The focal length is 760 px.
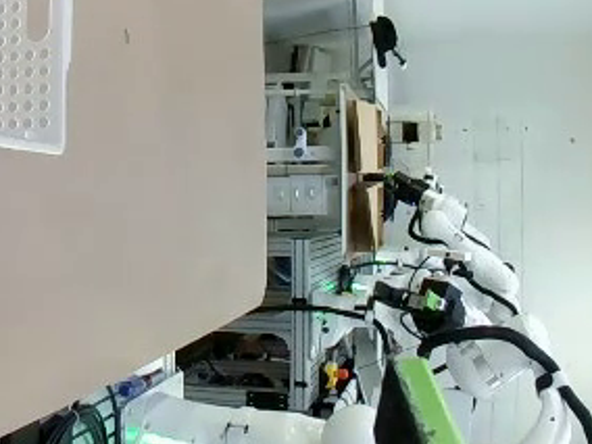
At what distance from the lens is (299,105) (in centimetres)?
411.1

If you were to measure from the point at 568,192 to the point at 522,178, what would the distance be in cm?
32.4

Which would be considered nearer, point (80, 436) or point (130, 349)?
point (130, 349)

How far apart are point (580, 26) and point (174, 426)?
14.159 ft

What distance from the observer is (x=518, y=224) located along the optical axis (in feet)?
15.810

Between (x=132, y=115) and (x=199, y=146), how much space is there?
204 millimetres

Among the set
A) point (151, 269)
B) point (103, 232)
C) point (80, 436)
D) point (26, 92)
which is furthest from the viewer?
point (80, 436)

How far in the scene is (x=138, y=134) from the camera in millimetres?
773

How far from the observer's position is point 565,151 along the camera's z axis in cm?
473.7

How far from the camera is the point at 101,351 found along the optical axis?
69.7 cm

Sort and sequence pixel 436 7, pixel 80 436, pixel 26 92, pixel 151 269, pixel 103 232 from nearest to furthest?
pixel 26 92 < pixel 103 232 < pixel 151 269 < pixel 80 436 < pixel 436 7

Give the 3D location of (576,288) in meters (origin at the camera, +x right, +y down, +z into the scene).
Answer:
(1.859, 0.450, 4.760)

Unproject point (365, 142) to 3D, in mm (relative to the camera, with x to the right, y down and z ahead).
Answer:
(263, -289, 2789)

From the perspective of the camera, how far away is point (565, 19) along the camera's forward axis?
4545 mm

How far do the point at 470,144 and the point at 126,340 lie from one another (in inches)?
171.25

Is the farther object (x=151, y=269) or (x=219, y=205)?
(x=219, y=205)

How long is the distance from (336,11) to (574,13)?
1.535m

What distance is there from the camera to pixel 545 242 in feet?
15.716

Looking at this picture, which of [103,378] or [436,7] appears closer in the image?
[103,378]

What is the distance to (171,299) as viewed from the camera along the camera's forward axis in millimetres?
874

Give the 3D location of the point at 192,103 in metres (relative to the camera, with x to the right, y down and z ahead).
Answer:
(-0.128, -0.149, 0.931)

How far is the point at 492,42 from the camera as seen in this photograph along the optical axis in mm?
4783

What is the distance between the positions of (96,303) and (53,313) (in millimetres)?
80
